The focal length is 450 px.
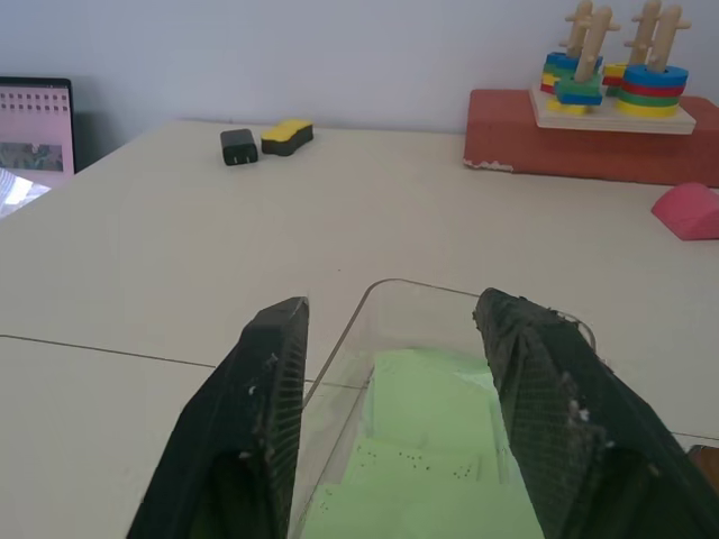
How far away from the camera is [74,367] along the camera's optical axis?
28.3cm

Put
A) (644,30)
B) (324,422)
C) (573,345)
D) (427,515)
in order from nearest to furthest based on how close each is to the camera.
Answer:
(573,345)
(427,515)
(324,422)
(644,30)

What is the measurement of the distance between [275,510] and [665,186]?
576mm

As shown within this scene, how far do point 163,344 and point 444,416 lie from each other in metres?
0.191

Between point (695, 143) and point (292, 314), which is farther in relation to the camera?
point (695, 143)

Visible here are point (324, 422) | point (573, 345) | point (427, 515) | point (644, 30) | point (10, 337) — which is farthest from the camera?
point (644, 30)

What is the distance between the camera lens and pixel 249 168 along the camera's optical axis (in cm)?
54.7

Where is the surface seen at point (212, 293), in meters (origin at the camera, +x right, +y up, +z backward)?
(-0.114, -0.018, -0.344)

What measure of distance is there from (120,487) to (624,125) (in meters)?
0.543

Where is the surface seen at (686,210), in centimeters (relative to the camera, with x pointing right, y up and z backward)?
(31.3, 5.8, -42.0)

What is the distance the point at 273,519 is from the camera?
0.066m

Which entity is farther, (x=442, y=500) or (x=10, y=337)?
(x=10, y=337)

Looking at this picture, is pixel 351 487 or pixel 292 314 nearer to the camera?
pixel 292 314

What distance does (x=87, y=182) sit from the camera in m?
0.526

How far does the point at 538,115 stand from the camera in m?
0.489

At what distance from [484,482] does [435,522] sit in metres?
0.032

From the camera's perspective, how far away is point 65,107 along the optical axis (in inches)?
27.53

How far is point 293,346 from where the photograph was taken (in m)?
0.080

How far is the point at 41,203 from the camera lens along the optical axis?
1.570ft

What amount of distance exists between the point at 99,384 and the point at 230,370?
0.252 metres

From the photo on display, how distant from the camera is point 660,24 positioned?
1.526 ft

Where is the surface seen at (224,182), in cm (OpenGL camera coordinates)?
(-15.9, 10.4, -51.7)
